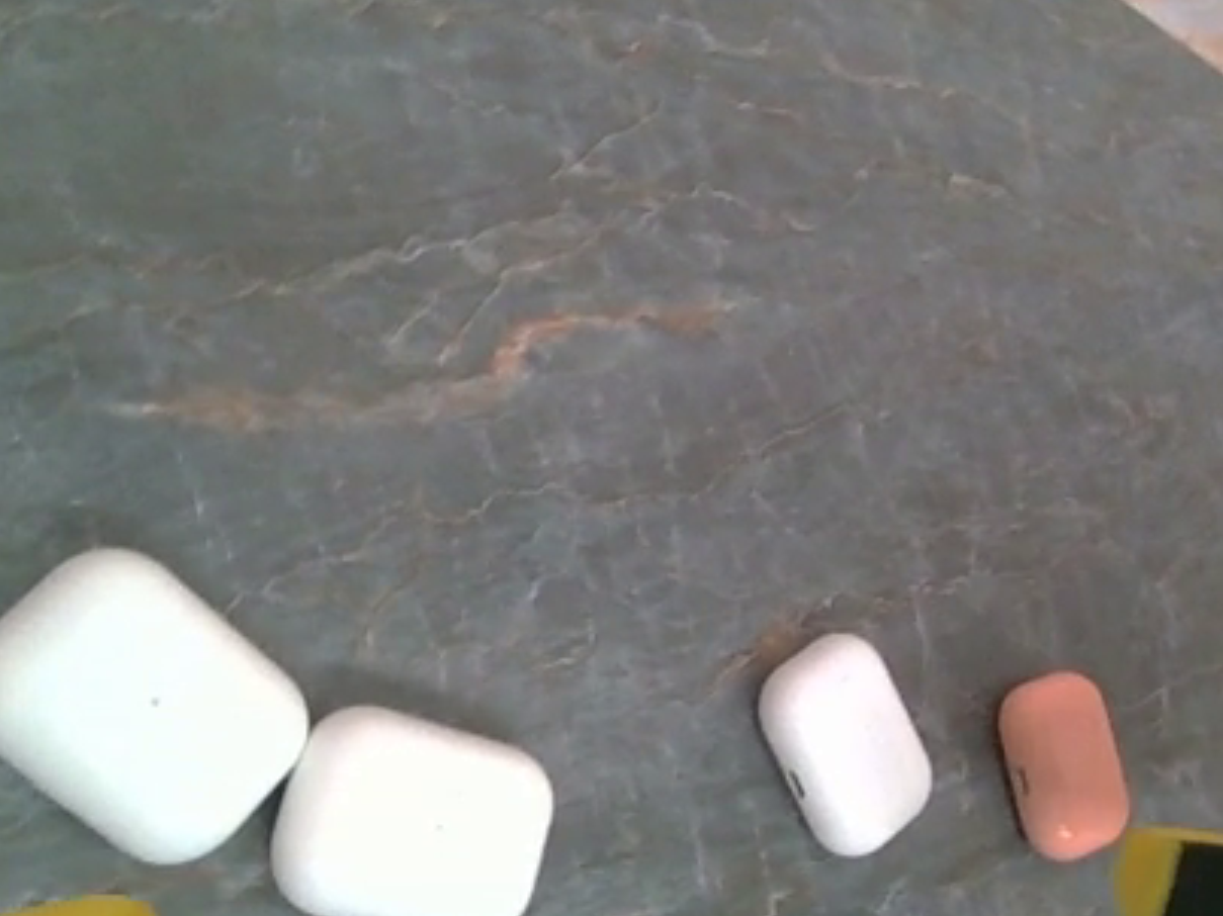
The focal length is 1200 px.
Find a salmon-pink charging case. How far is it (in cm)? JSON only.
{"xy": [1054, 726], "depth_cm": 39.4}
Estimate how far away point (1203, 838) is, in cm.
28.7
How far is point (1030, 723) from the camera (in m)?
0.393
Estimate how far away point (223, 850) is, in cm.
24.7
